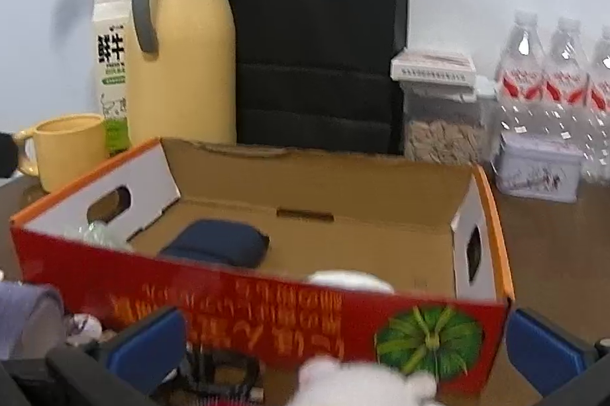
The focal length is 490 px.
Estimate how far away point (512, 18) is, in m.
0.64
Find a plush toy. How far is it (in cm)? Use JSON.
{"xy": [341, 402], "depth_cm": 18.3}
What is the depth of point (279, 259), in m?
0.41
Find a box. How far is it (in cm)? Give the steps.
Position in the image: (532, 166)
Edge pixels: (534, 197), (542, 137)
Apparent span = √((542 − 534)² + (197 − 137)²) = 61 px
Actual span ≈ 7.4 cm
Distance = focal length × actual span / apparent span = 490 × 7.4 / 61 = 59.4 cm
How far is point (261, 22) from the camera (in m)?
0.62
